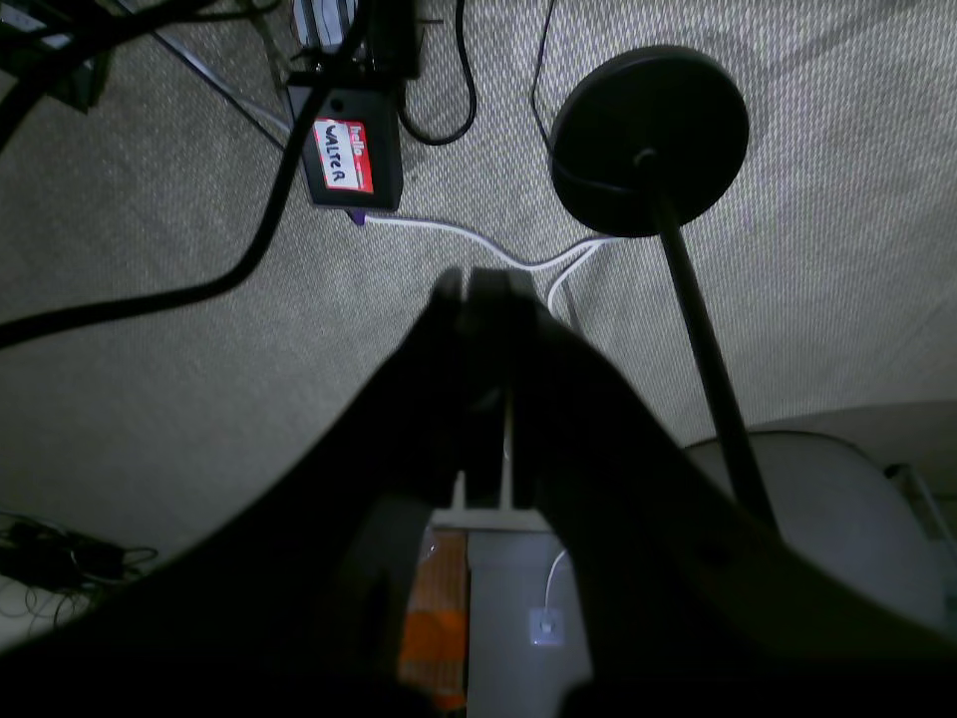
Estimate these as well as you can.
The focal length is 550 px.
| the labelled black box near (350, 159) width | 9.8 cm |
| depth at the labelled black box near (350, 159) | 57.0 cm |
